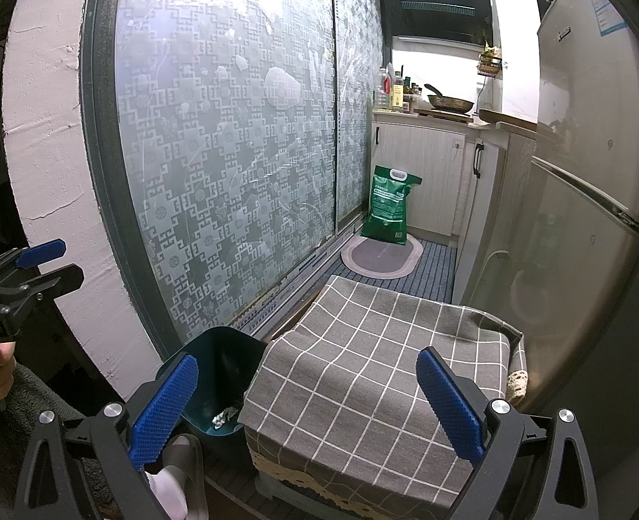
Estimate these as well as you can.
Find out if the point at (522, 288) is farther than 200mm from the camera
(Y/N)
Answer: Y.
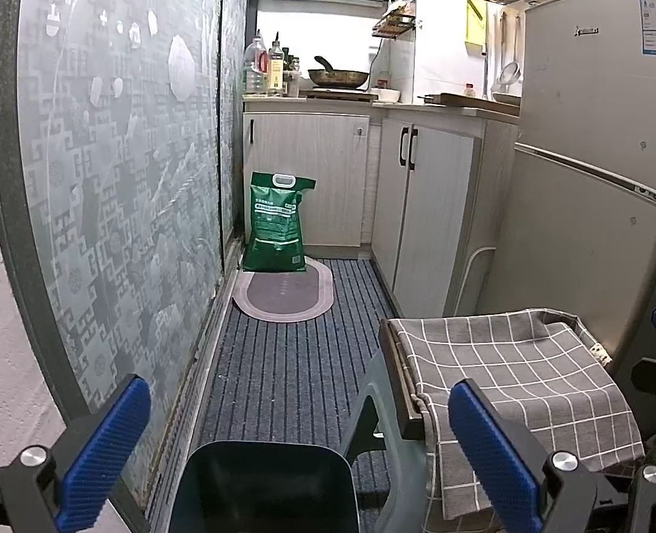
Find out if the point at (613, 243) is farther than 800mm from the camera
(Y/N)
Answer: N.
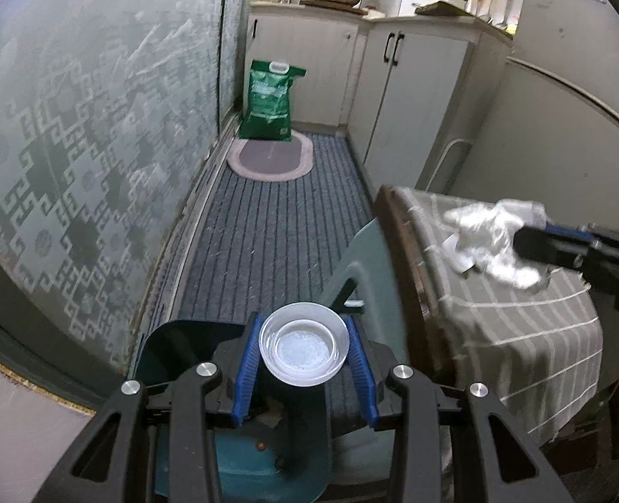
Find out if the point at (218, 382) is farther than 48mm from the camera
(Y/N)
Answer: Y.
